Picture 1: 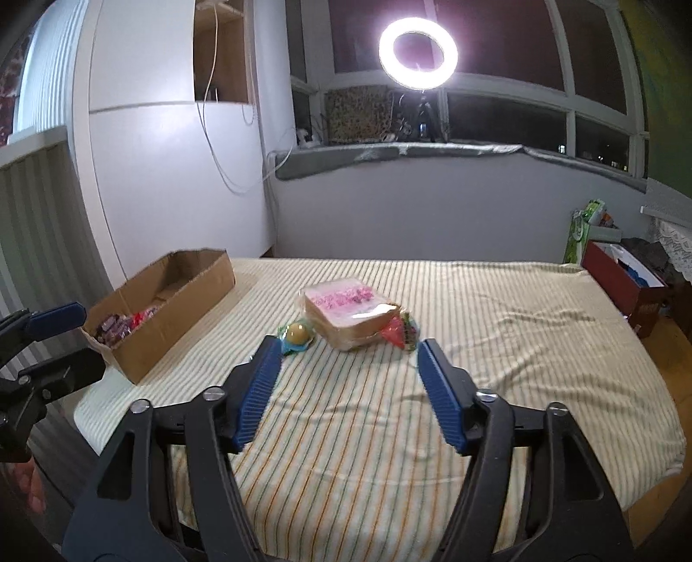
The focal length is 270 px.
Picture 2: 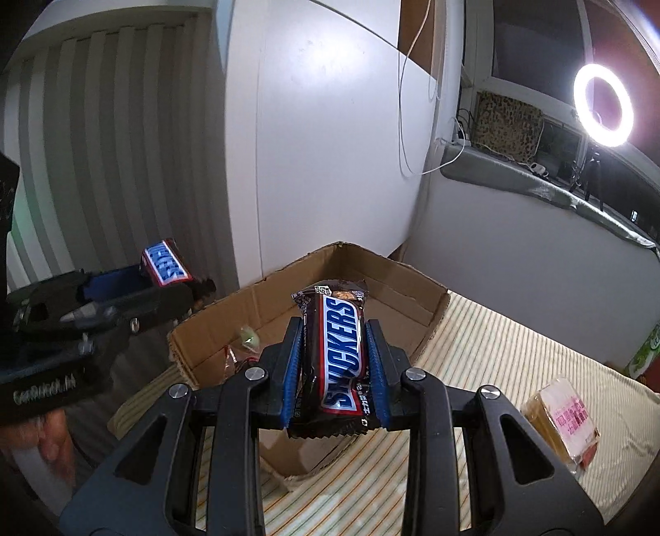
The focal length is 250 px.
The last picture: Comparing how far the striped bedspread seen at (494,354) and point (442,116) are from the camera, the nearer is the striped bedspread seen at (494,354).
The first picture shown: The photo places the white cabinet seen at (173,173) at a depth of 47 centimetres.
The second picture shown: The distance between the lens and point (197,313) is 20 centimetres.
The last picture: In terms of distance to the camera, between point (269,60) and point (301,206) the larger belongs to point (301,206).
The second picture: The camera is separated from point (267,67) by 18 centimetres.
